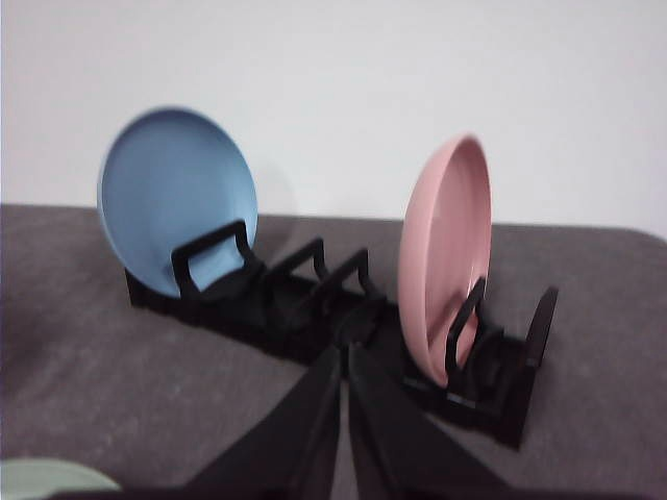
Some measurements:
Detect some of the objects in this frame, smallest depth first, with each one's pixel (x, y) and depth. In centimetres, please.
- light green plate: [20, 478], 28.7 cm
- pink plate: [445, 244], 41.5 cm
- black dish rack: [317, 271], 48.7 cm
- blue plate: [172, 178], 50.3 cm

